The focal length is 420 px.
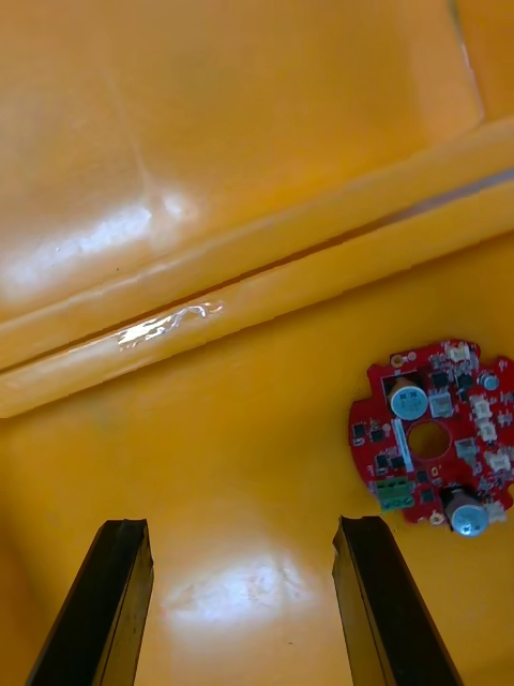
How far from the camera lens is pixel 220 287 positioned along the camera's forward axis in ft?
0.451

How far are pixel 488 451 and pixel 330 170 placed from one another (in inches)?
5.91

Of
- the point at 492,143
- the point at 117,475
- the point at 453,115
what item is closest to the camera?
the point at 492,143

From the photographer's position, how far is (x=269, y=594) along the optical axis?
0.737 feet

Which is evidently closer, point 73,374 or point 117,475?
point 73,374

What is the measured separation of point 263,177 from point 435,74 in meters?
0.088

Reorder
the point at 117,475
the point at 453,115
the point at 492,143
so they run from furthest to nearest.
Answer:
the point at 117,475, the point at 453,115, the point at 492,143

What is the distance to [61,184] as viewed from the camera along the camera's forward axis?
19.5 centimetres

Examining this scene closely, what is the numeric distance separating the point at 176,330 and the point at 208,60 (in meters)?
0.129

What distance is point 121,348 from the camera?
0.141 metres

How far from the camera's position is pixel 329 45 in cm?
18.4

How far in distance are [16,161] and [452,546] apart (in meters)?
0.289

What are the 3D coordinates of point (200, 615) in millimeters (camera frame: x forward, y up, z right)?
(227, -154, -25)

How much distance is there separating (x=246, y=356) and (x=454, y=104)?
148mm

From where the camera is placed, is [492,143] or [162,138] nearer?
[492,143]

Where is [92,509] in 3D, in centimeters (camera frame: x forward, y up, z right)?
(21.9, -9.3, -8.1)

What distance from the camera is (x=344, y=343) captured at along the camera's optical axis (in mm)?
204

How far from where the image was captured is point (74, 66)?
0.187 meters

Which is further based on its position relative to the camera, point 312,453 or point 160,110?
point 312,453

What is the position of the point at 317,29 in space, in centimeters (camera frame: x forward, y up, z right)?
(18.3, 13.3, 3.1)

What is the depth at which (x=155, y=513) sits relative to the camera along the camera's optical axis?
0.219 meters

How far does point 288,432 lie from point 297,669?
13.9 centimetres

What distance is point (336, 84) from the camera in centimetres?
18.6
